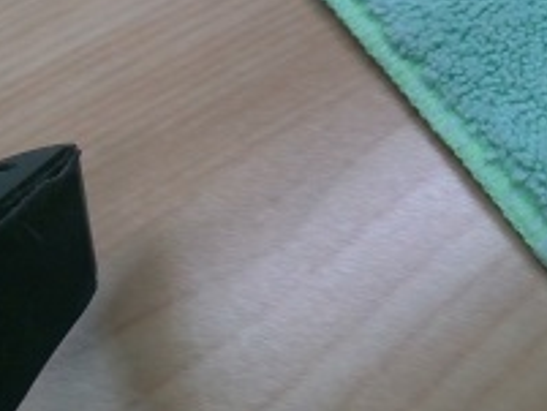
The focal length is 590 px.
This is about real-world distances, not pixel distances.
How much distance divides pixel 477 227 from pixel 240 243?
4.2 centimetres

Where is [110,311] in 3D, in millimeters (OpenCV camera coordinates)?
(-27, 18, 106)

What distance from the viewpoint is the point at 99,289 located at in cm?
10.8

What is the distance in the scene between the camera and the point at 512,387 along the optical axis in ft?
0.297

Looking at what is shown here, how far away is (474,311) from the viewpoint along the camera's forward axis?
95mm

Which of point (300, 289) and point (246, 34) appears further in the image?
point (246, 34)

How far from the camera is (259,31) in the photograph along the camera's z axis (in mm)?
122

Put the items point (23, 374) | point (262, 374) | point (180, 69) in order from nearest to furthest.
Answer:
point (23, 374) < point (262, 374) < point (180, 69)

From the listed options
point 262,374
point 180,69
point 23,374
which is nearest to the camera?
point 23,374

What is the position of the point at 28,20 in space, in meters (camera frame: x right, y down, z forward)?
(-0.053, -0.040, 0.133)

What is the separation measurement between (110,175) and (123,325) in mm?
29

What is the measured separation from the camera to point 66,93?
12.4cm

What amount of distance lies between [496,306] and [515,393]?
14mm

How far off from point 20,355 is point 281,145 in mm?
57

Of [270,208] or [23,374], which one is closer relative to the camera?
[23,374]

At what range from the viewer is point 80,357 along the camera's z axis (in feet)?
0.342

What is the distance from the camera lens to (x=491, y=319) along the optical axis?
0.095 meters

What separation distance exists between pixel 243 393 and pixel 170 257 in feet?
0.089

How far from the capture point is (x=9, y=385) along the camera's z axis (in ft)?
0.238

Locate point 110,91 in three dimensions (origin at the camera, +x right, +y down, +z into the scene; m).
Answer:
(-0.032, -0.023, 0.123)

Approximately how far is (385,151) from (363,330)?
33mm

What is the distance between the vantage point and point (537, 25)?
112 millimetres

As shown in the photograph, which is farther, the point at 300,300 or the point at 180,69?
the point at 180,69
